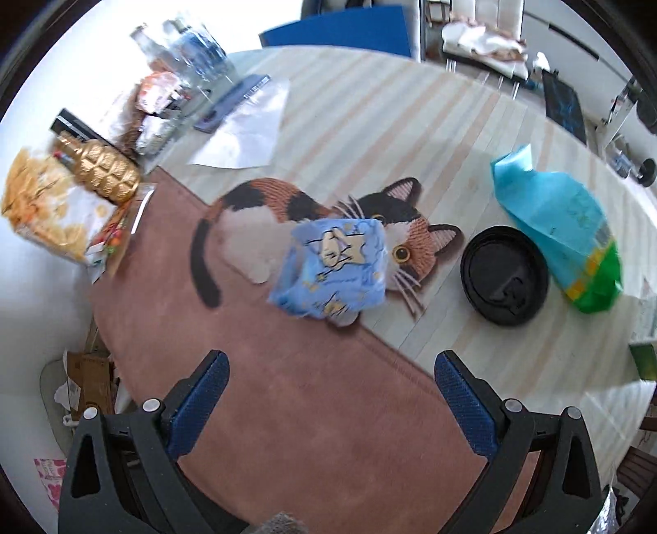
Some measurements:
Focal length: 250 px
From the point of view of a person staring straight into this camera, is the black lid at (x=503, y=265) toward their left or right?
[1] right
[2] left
[2] left
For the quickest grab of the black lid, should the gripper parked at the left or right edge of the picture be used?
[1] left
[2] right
[2] right
